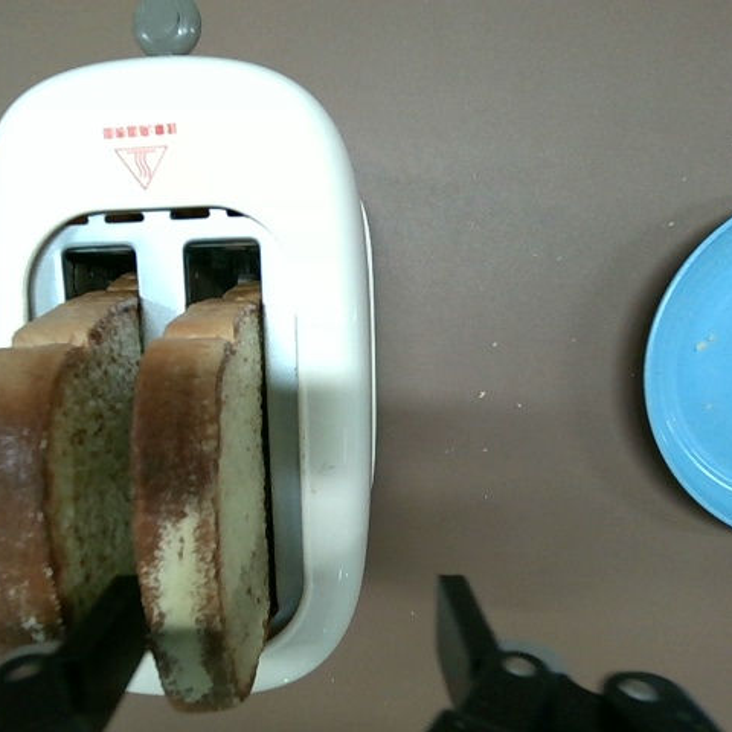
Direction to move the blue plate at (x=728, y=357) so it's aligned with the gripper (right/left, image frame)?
Left.
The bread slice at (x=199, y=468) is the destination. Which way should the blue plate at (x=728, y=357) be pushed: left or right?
Left.
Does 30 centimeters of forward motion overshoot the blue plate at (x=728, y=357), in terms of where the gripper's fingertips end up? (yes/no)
Yes.
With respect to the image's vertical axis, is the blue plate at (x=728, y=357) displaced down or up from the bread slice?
Up.
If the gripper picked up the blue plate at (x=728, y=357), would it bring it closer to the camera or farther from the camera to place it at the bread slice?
Closer.
